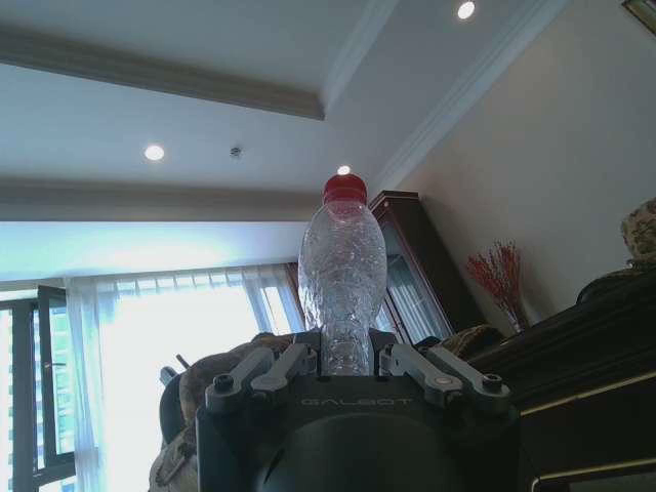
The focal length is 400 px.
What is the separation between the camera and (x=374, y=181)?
3884mm

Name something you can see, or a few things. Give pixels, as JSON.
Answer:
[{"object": "bottle", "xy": [343, 278]}]

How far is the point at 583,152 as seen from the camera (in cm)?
242.4

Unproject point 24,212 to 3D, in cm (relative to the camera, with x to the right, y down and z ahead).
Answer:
(-188.8, -22.9, 250.6)

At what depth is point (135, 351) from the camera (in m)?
3.320

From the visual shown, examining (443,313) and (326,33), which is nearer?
(326,33)

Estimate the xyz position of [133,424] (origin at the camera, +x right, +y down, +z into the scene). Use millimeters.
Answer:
(-1441, 1340, 3023)

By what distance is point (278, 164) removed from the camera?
10.571ft

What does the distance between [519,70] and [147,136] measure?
2.526m

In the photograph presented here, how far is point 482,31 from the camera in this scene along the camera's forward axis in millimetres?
2730

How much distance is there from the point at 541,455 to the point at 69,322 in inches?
137.31

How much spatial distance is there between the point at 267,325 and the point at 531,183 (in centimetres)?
266.6

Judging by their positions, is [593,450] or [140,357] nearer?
[593,450]

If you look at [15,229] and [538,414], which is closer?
[538,414]

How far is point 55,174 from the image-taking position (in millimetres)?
2552

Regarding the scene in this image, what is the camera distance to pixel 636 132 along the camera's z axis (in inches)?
86.96

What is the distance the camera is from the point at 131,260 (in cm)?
337.5

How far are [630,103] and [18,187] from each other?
371.6 centimetres
